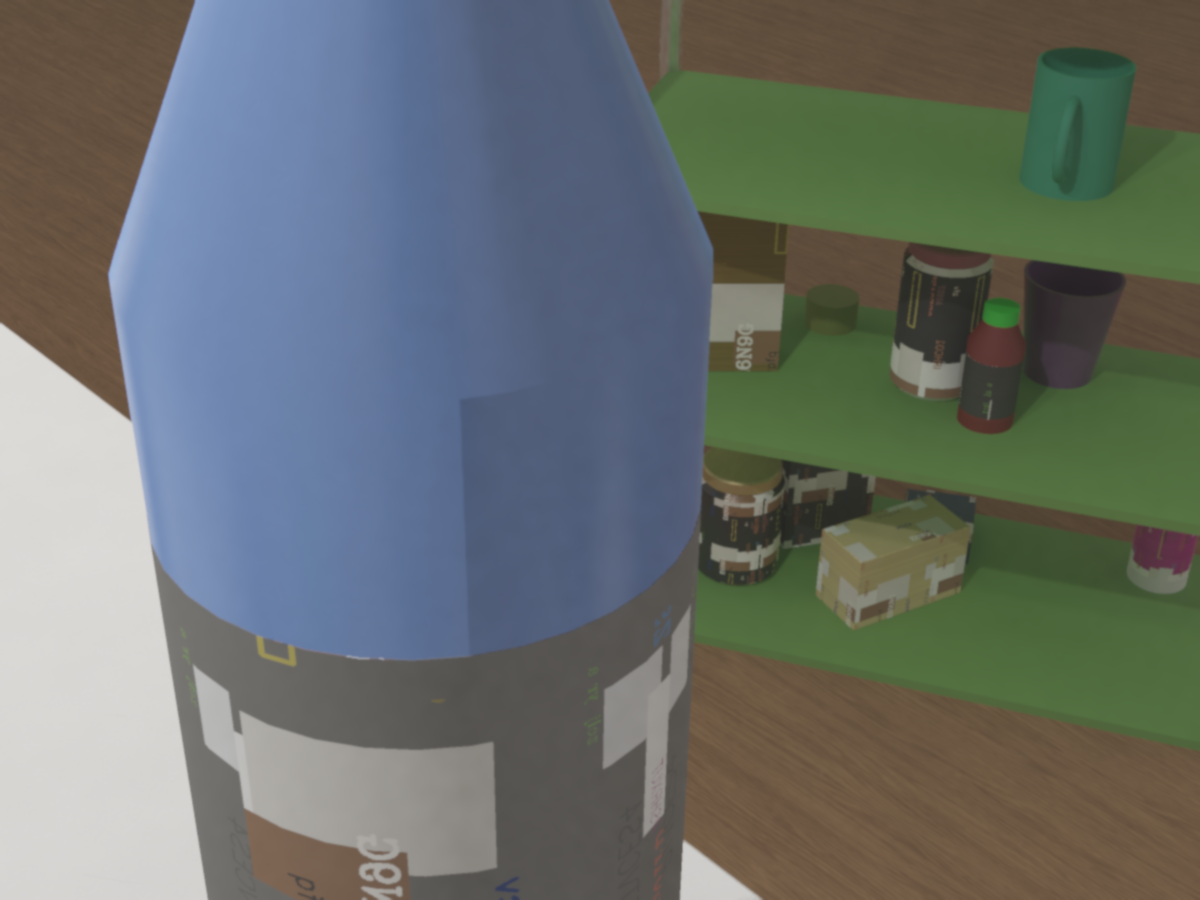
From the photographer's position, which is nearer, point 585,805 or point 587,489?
point 587,489

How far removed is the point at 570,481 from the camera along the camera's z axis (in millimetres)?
193

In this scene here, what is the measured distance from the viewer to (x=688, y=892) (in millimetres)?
368

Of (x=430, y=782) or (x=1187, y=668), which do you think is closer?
(x=430, y=782)

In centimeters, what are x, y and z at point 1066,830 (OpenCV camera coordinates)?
(38.2, 31.2, 136.6)

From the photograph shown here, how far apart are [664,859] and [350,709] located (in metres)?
0.065

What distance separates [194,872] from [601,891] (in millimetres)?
168

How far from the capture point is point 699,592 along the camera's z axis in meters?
1.618

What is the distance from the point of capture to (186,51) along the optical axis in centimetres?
19.0

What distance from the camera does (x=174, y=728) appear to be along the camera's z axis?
0.411m

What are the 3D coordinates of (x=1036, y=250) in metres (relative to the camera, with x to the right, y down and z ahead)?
(0.331, -0.151, 1.267)

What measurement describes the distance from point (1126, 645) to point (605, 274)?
1.468 meters

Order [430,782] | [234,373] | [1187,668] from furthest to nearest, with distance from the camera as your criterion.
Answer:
[1187,668]
[430,782]
[234,373]

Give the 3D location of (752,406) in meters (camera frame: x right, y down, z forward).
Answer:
(0.136, -0.039, 1.490)

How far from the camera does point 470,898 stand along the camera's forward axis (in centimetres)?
22.2

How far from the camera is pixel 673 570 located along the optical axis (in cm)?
21.7

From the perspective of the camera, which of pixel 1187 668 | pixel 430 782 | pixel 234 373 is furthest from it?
pixel 1187 668

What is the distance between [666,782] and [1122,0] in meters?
3.351

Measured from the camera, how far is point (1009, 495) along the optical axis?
54.38 inches

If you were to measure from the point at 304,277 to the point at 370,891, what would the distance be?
88 mm

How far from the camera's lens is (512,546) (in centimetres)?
19.4

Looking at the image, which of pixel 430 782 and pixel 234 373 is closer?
pixel 234 373

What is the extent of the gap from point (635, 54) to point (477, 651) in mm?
2877
